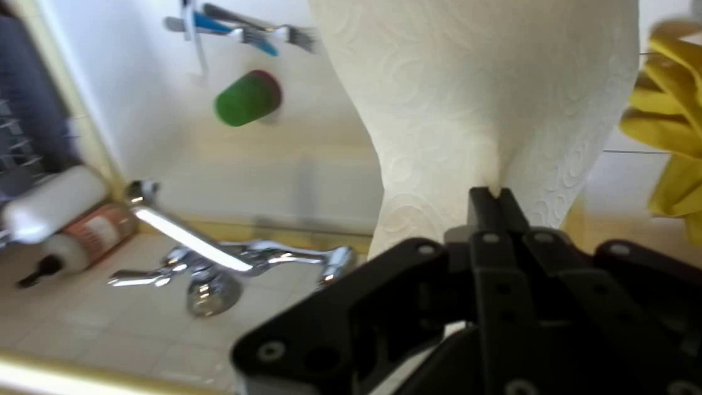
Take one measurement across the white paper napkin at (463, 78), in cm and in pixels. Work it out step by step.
Actual size ≈ 11.0 cm
Edges: (350, 98), (639, 48)
Size in pixels = √((639 - 350)² + (98 - 48)²) = 293 px
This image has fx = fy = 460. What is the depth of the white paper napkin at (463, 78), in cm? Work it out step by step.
Depth = focal length · actual size / size in pixels = 460 · 11.0 / 293 = 17.3 cm
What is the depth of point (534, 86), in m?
0.17
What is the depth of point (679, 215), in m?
0.51
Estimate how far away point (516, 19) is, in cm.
15.8
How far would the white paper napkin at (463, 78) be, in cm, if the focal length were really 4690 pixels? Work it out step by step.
Depth = focal length · actual size / size in pixels = 4690 · 11.0 / 293 = 176.1 cm
